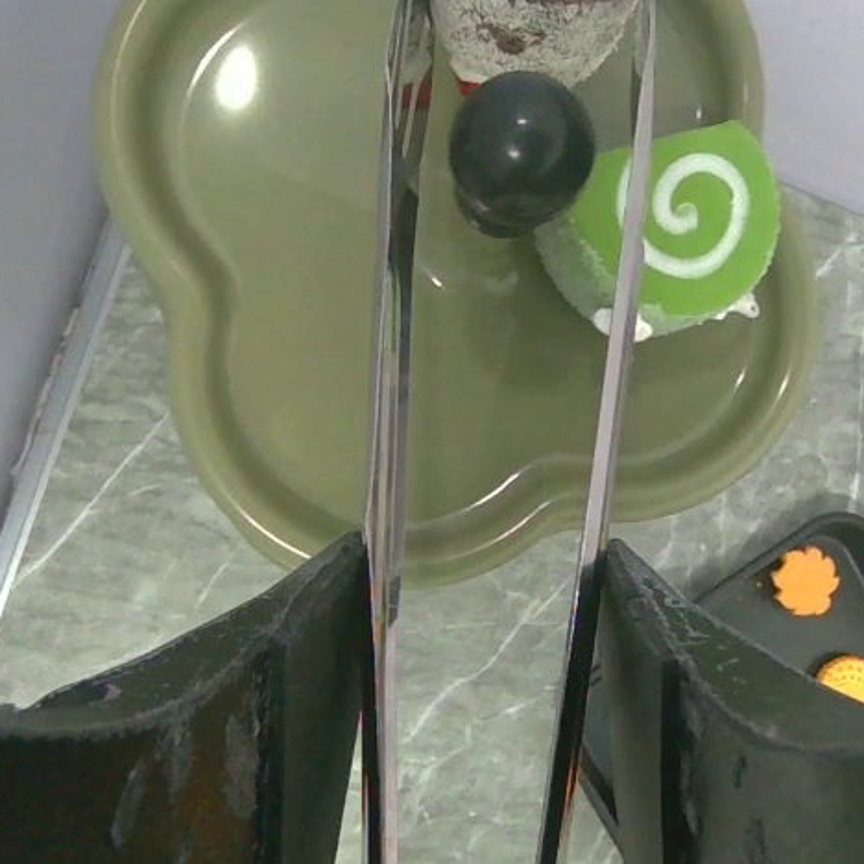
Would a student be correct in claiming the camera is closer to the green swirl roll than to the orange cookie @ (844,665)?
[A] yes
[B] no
[A]
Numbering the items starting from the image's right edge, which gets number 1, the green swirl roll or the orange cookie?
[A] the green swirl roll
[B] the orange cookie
[B]
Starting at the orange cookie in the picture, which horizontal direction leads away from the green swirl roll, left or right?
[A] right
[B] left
[A]
